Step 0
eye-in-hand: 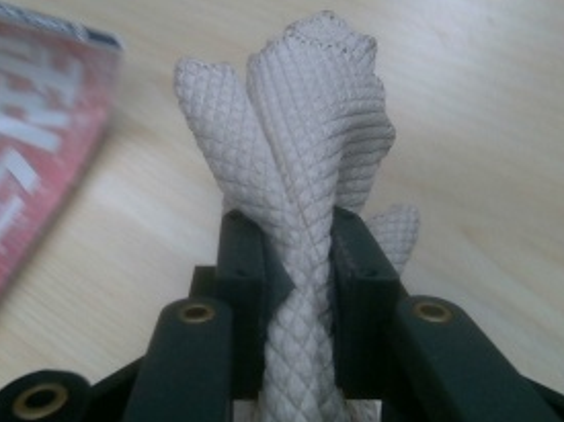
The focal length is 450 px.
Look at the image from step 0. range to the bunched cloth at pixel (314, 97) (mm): 101
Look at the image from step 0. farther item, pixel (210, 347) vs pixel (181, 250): pixel (181, 250)
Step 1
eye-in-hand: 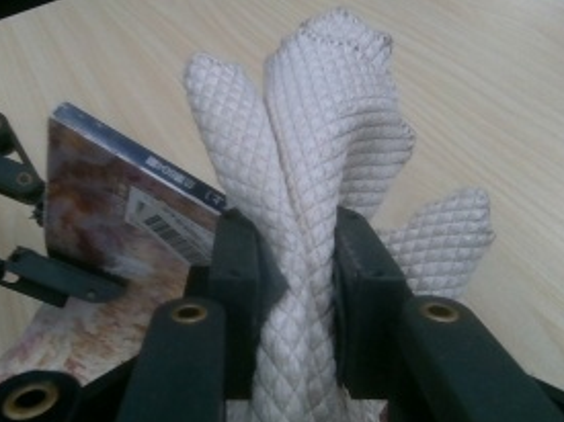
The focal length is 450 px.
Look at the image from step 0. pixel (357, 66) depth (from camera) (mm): 114
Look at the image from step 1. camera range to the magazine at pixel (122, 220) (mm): 139
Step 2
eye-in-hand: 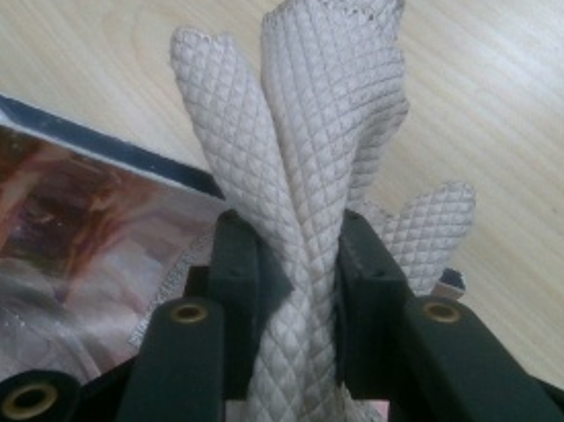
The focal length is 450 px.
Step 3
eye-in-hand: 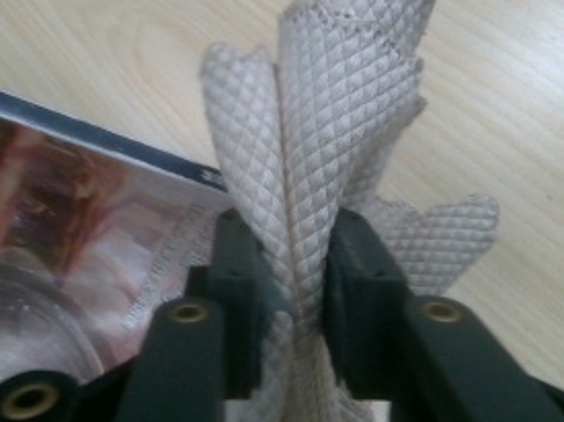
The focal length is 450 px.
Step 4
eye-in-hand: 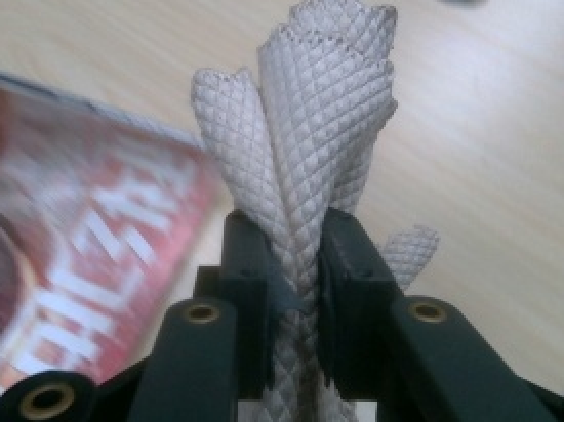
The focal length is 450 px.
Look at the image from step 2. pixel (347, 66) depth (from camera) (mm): 94
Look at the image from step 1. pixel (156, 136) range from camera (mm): 287
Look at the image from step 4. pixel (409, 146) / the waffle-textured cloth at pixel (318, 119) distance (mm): 187
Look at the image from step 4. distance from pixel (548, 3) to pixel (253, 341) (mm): 384
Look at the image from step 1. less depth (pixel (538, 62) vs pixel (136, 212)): pixel (136, 212)
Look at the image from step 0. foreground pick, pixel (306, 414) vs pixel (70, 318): pixel (306, 414)
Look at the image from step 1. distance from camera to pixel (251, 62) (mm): 333
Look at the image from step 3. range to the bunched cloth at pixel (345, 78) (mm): 93
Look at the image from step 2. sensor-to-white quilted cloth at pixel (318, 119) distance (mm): 90
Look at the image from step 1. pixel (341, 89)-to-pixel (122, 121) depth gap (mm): 192
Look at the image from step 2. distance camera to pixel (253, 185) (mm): 85
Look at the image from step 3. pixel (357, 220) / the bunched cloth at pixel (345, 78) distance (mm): 29
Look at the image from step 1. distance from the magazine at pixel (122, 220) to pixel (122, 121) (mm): 180
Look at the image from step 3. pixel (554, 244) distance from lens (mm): 175
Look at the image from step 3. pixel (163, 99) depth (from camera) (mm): 195
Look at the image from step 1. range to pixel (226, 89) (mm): 96
